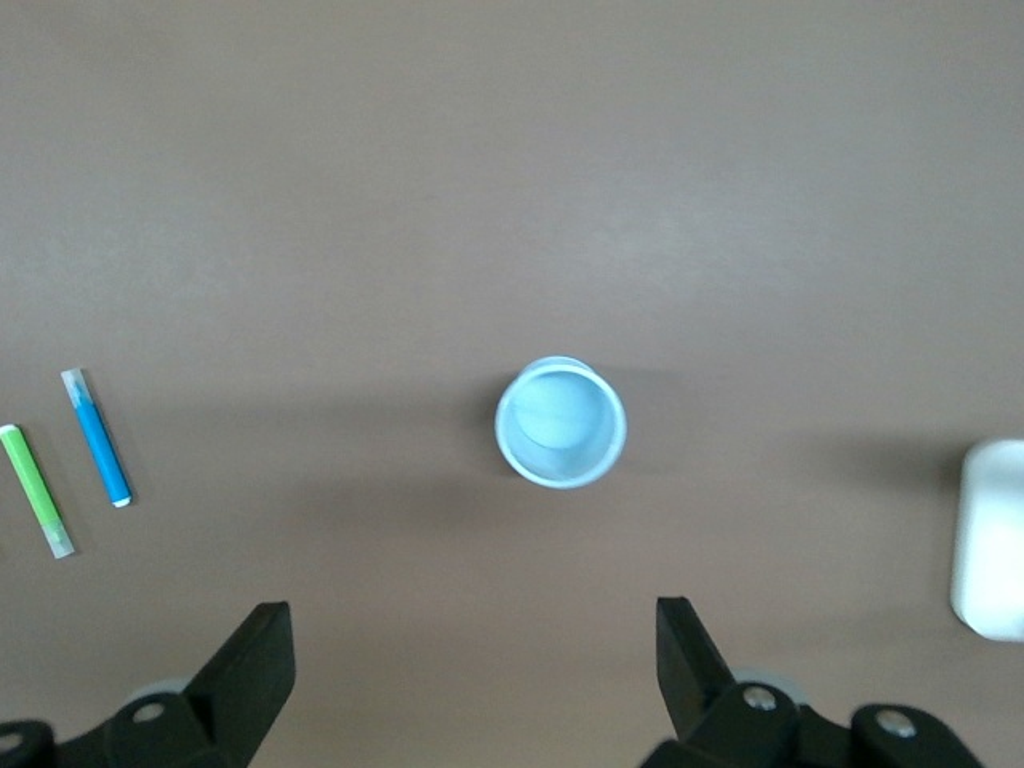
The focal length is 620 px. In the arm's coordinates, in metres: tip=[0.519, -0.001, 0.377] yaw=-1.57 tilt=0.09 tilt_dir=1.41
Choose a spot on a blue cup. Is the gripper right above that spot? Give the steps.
Blue cup: pixel (560, 423)
Spot straight below the gripper: (538, 414)
Error right in the image ≈ 0.018 m
Error up in the image ≈ -0.007 m
Image right, in the arm's axes = (cos(yaw), sin(yaw)) = (cos(-1.57), sin(-1.57)) = (0.001, -1.000)
Image up, in the arm's axes = (-sin(yaw), cos(yaw)) = (1.000, 0.001)
Move = error right · image right + error up · image up = 0.018 · (0.001, -1.000) + (-0.007) · (1.000, 0.001) = (-0.007, -0.018) m
New position = tip + move = (0.519, -0.001) + (-0.007, -0.018) = (0.512, -0.019) m
Distance to move = √((-0.007)² + (-0.018)²) = 0.019 m
Lined up (within 0.02 m)? 0.019 < 0.02, so yes
